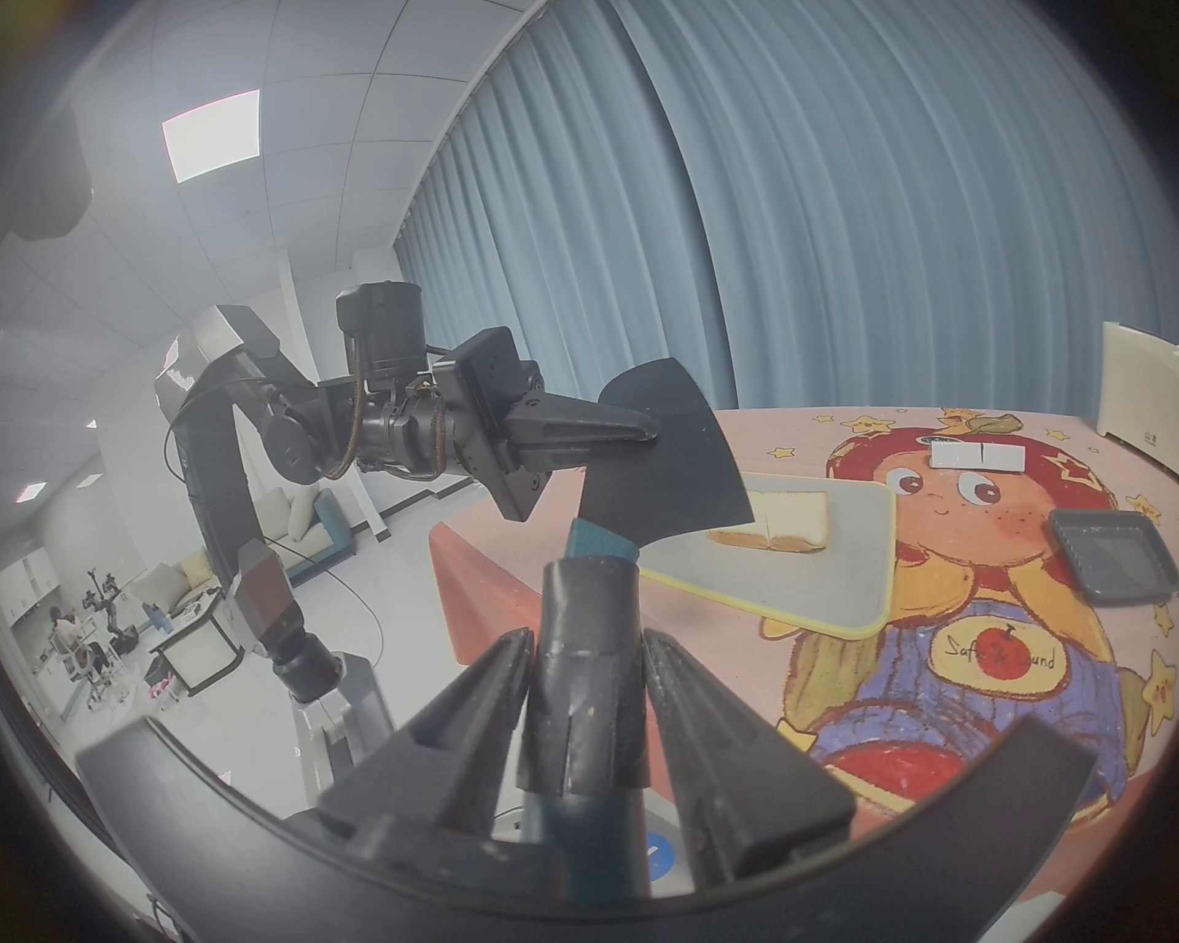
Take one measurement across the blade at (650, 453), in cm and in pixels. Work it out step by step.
Physical span: about 6.7 cm
Edge pixels: (587, 468), (723, 436)
Span in the image = sqrt((723 - 587)^2 + (468 - 436)^2) = 140 px
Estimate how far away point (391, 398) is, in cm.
18.1
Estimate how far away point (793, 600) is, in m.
0.183
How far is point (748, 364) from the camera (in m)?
0.990
